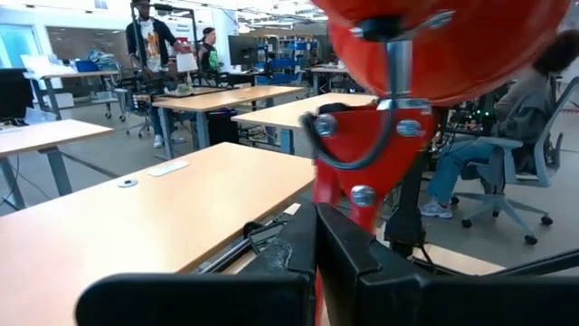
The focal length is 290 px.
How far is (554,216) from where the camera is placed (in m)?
2.252

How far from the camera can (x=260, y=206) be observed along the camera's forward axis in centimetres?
105.5

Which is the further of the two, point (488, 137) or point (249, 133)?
point (249, 133)

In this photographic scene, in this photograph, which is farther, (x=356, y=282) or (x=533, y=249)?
(x=533, y=249)

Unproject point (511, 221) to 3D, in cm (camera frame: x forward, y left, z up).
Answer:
(221.7, -168.5, -42.9)

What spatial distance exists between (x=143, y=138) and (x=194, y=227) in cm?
438.1

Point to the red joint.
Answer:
(383, 170)

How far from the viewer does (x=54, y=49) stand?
503.6 cm

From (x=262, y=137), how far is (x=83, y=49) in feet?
13.399

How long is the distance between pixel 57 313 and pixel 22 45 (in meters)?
6.236

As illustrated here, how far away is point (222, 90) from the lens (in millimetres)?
3816

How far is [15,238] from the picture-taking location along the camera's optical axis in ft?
2.884

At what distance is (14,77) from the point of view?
4.304 m

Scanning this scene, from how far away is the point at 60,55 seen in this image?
5.089 metres

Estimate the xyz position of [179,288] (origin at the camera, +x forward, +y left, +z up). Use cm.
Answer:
(3.4, 1.3, -1.4)

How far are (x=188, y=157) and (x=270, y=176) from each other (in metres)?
0.537

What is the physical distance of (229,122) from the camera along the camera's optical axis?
11.332ft

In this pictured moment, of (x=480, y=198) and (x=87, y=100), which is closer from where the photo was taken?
(x=480, y=198)
